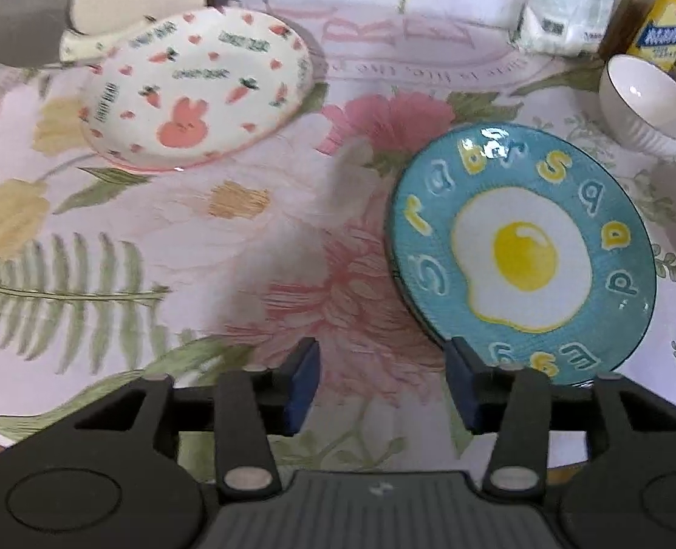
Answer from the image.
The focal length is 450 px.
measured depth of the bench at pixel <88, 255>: 0.306 m
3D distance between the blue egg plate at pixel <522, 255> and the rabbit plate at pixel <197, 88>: 0.306 m
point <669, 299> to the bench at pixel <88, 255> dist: 0.472 m
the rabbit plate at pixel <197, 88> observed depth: 0.368 m
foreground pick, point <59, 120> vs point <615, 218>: Point <615, 218>
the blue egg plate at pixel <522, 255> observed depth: 0.298 m
